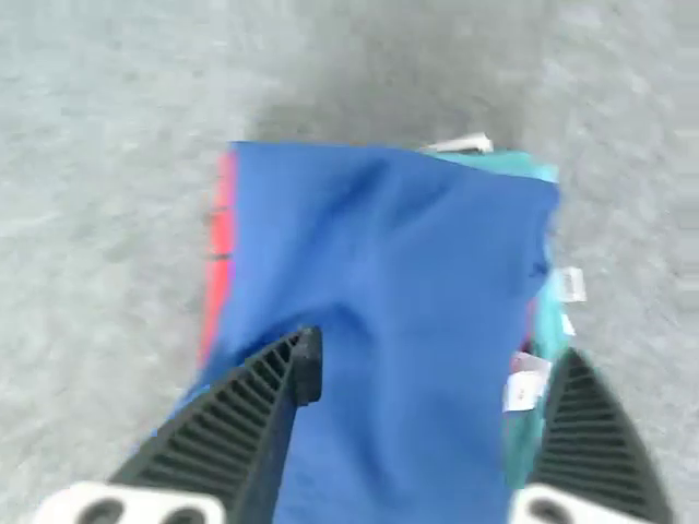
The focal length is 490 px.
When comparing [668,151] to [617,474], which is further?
[668,151]

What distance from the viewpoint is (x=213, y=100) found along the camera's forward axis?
0.953 feet

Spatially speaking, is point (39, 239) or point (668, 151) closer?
point (668, 151)

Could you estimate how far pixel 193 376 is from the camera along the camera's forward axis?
11.31 inches

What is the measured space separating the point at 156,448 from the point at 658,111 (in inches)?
10.84

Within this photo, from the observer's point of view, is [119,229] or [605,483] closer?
[605,483]

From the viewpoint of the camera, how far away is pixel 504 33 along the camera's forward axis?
26.6 centimetres

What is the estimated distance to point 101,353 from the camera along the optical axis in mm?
297

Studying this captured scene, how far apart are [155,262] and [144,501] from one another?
0.793ft

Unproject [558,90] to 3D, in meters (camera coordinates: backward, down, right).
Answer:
(-0.261, -0.091, 0.105)

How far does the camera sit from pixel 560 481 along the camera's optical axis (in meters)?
0.080

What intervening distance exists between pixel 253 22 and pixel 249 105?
48 mm

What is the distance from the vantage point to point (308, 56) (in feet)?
0.926

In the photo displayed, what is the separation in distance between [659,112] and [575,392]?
0.215 meters

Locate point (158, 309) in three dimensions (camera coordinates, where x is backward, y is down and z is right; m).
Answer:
(-0.292, 0.028, -0.119)

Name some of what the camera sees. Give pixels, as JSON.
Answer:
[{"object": "blue shirt", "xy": [393, 295]}]

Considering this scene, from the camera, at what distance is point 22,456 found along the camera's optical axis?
0.994 ft

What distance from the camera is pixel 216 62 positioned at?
0.291m
